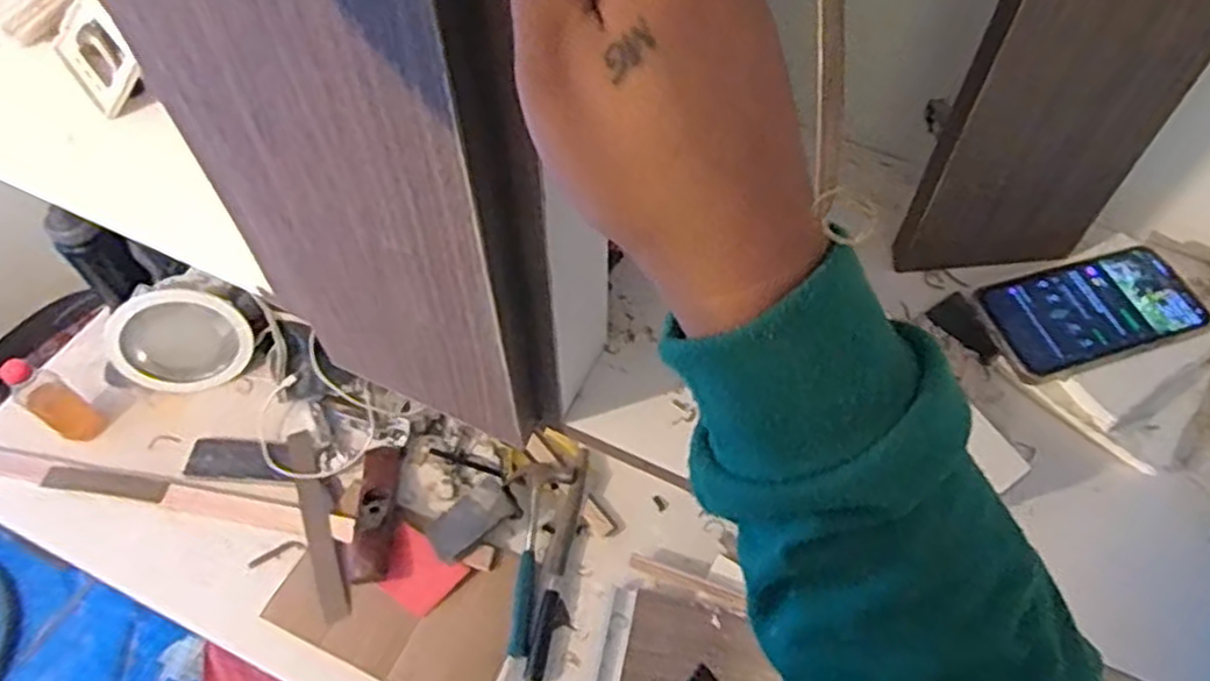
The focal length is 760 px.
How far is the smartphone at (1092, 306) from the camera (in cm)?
56.7
